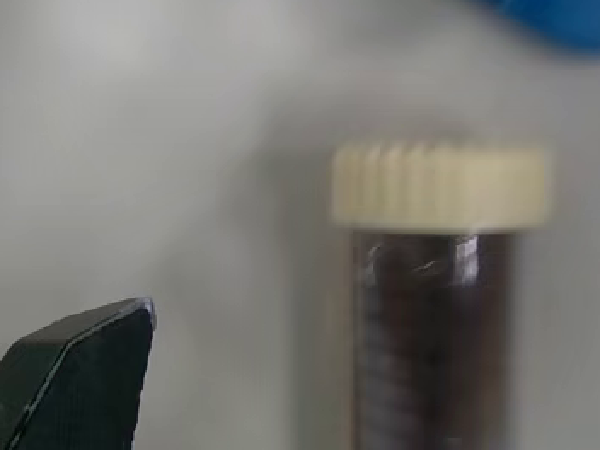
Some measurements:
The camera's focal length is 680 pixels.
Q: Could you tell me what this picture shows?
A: A blurry close-up shows a capped, dark-looking tube on a pale grey surface, with a dark gripper tip at the lower left and a bit of something blue in the top right corner.
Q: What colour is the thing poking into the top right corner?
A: It is blue.
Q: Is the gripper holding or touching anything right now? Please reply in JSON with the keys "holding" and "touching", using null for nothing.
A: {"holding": null, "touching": null}
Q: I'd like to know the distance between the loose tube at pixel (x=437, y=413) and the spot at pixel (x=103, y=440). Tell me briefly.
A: 2.3 inches
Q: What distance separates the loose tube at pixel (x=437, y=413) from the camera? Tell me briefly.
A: Depth: 4.5 inches.
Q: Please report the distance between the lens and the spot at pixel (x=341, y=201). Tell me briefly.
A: 4.7 inches.
